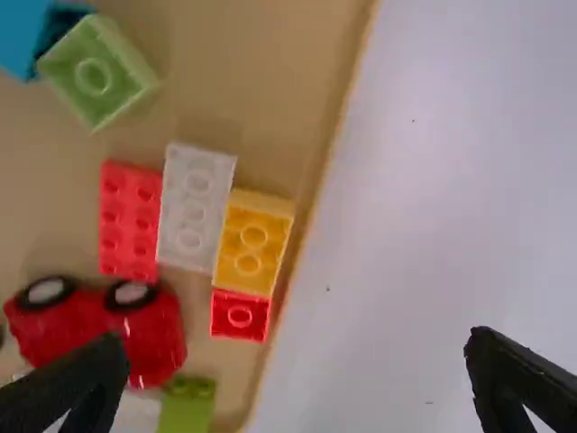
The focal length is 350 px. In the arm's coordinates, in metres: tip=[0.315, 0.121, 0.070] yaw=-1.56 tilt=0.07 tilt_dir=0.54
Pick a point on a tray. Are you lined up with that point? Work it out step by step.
Tray: pixel (271, 135)
Spot straight below the gripper: (303, 217)
Offset right in the picture: about -0.015 m
Offset up in the picture: about 0.041 m
Picture right, in the arm's axes = (cos(yaw), sin(yaw)) = (cos(-1.56), sin(-1.56)) = (0.011, -1.000)
Picture up, in the arm's axes = (-sin(yaw), cos(yaw)) = (1.000, 0.011)
Move = offset right * picture right + offset up * picture up = -0.015 * (0.011, -1.000) + 0.041 * (1.000, 0.011) = (0.041, 0.015) m
Target = tip + move = (0.315, 0.121) + (0.041, 0.015) = (0.356, 0.136) m
Distance to move = sqrt(0.041^2 + 0.015^2) = 0.044 m
Lined up (within 0.02 m)? 0.044 >= 0.02, so no
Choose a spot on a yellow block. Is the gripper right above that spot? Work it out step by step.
Yellow block: pixel (249, 239)
Spot straight below the gripper: (303, 217)
Offset right in the picture: about -0.024 m
Offset up in the picture: about -0.002 m
Picture right, in the arm's axes = (cos(yaw), sin(yaw)) = (cos(-1.56), sin(-1.56)) = (0.011, -1.000)
Picture up, in the arm's axes = (-sin(yaw), cos(yaw)) = (1.000, 0.011)
Move = offset right * picture right + offset up * picture up = -0.024 * (0.011, -1.000) + (-0.002) * (1.000, 0.011) = (-0.002, 0.024) m
Target = tip + move = (0.315, 0.121) + (-0.002, 0.024) = (0.313, 0.145) m
Distance to move = sqrt((-0.002)^2 + 0.024^2) = 0.024 m
Lined up (within 0.02 m)? 0.024 >= 0.02, so no
